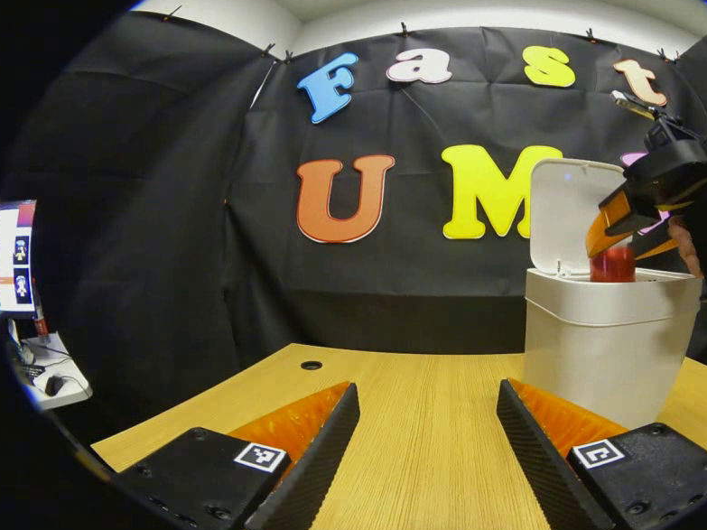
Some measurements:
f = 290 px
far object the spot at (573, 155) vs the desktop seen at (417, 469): The spot at (573, 155).
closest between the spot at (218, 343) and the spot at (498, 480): The spot at (498, 480).
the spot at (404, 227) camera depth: 0.736 meters.
